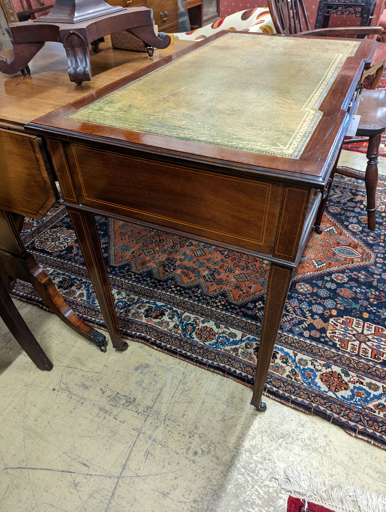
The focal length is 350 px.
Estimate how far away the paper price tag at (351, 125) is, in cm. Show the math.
Opposite edges: (356, 114), (349, 136)
Actual span: about 8.5 cm
Span in pixels = sqrt((356 - 349)^2 + (136 - 114)^2) = 23 px
Distance = focal length * actual span / span in pixels = 350 * 8.5 / 23 = 129.3 cm
